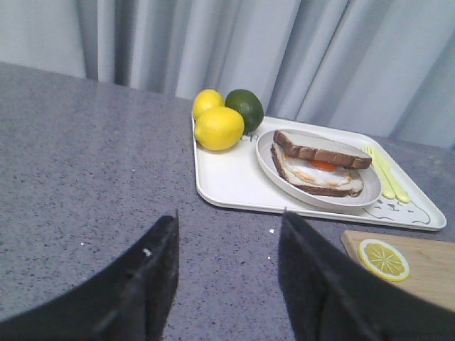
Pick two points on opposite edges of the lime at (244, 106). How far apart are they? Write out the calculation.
Real size: about 7.4 cm
Edges: (233, 90), (258, 126)
Size in pixels = sqrt((258 - 233)^2 + (126 - 90)^2) = 44 px
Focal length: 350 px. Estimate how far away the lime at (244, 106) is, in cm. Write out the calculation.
Depth = focal length * real size / size in pixels = 350 * 7.4 / 44 = 58.9 cm
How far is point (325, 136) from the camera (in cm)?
69.2
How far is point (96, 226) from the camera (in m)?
0.361
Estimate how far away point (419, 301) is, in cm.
6.8
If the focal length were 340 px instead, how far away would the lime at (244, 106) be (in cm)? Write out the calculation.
Depth = focal length * real size / size in pixels = 340 * 7.4 / 44 = 57.2 cm
